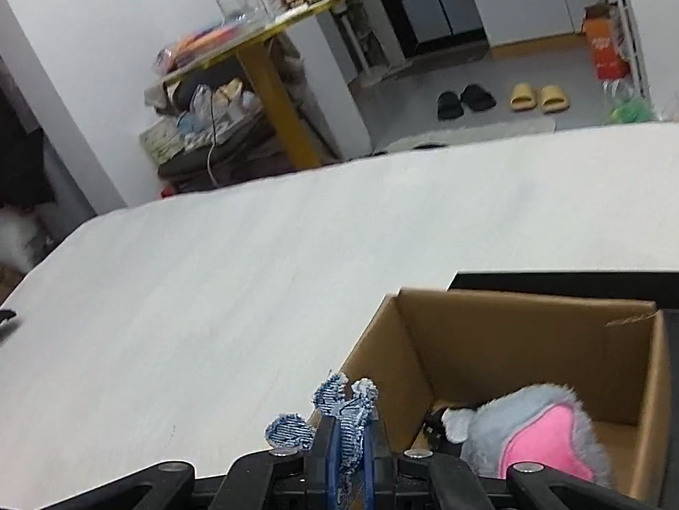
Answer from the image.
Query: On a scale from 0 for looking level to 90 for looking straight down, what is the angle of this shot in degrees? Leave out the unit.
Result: 27
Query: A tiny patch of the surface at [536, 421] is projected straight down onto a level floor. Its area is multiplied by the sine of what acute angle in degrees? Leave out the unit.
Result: 79
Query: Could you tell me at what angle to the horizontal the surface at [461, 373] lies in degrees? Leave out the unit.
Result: 86
